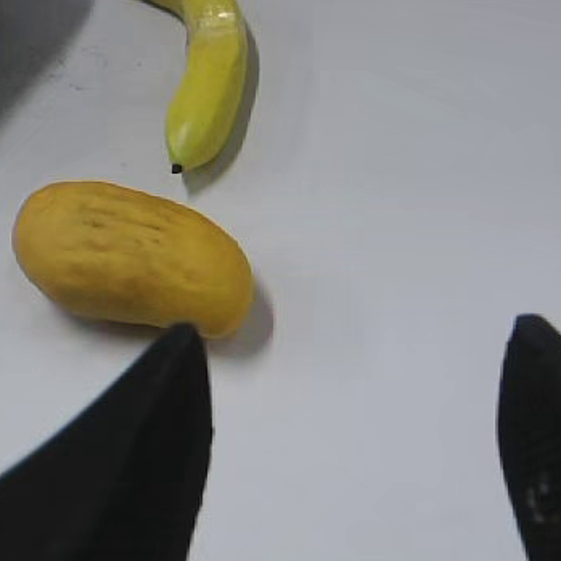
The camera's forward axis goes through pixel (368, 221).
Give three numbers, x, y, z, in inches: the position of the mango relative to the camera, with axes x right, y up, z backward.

(-3.9, -0.6, -13.1)

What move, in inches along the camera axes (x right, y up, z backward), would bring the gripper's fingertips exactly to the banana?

(-3.4, 4.5, -12.3)

